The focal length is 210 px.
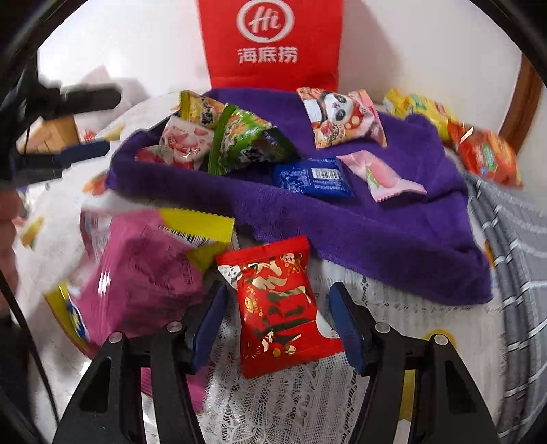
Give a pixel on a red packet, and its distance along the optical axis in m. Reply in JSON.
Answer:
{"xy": [277, 307], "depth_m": 0.097}

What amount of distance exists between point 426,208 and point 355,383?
0.473 ft

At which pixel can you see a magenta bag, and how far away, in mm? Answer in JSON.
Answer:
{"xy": [143, 273], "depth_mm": 78}

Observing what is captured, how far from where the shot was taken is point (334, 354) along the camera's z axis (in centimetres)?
9.5

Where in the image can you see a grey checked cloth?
(512, 239)

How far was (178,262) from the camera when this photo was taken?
0.10m

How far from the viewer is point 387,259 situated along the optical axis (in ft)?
0.35

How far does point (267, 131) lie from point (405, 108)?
273 millimetres

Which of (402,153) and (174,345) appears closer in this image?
(174,345)

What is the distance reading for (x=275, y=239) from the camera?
0.13 meters

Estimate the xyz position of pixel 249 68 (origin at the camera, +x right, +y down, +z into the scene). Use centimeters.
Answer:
(-4.7, -26.6, 26.2)

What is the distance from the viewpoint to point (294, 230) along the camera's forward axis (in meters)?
0.12

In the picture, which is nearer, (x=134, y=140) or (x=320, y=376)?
(x=320, y=376)

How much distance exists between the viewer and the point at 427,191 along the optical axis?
0.466 ft

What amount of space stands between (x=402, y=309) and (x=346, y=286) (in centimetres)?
4.2

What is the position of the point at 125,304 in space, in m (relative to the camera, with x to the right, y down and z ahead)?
(-0.063, 0.030, 0.067)

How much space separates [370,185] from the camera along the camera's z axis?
0.14 m

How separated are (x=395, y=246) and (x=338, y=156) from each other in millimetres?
112

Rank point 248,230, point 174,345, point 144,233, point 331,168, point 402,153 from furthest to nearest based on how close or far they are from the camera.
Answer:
point 402,153
point 331,168
point 248,230
point 144,233
point 174,345

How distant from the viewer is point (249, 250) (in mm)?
116
